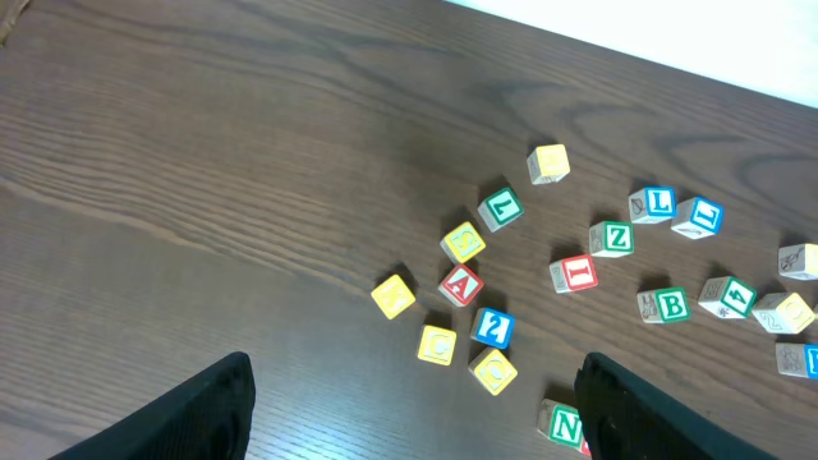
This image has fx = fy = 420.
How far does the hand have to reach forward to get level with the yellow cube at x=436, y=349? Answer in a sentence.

The approach-axis offset between the TCP and the yellow cube at x=436, y=349 is 21.5 centimeters.

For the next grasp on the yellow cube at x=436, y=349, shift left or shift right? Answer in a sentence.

Aligning the TCP with the yellow cube at x=436, y=349 requires a shift to the right.

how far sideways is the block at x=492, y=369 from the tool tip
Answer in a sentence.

Seen from the wrist camera, the block at x=492, y=369 is offset from the fingertips by 7.2 centimeters right.

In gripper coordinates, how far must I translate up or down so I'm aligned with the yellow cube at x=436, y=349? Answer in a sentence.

The up/down move of the end effector in its own frame that lines it up with the yellow cube at x=436, y=349 is 18.6 centimeters down.

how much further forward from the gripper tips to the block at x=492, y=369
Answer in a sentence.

Depth-wise, along the approach, the block at x=492, y=369 lies in front of the fingers by 20.7 centimeters.

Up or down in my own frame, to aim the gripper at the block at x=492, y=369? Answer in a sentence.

In the tool frame, the vertical direction toward the block at x=492, y=369 is down.

